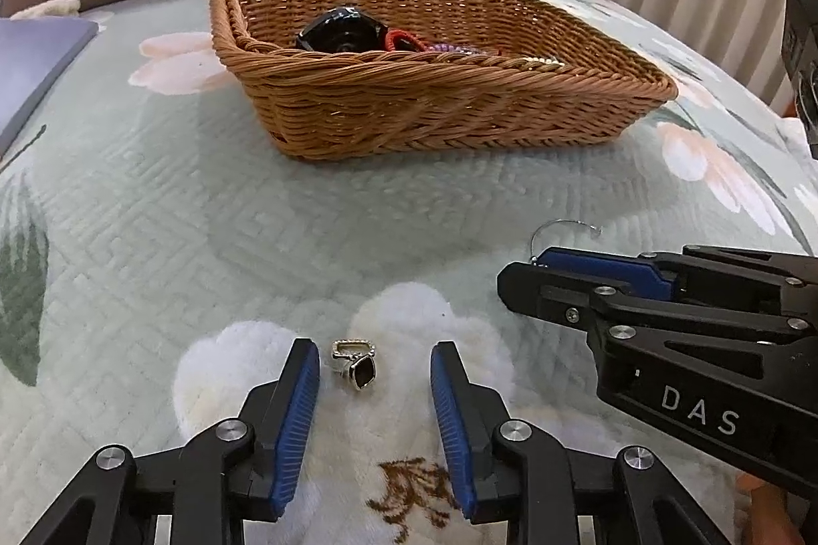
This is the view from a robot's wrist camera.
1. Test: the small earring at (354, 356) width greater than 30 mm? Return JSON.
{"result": false}
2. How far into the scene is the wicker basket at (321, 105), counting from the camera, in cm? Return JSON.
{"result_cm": 15.5}
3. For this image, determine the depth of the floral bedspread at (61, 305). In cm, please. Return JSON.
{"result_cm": 12.2}
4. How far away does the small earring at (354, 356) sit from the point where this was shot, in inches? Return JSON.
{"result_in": 4.8}
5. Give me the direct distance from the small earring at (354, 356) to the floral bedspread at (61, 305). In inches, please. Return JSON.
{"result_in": 4.5}
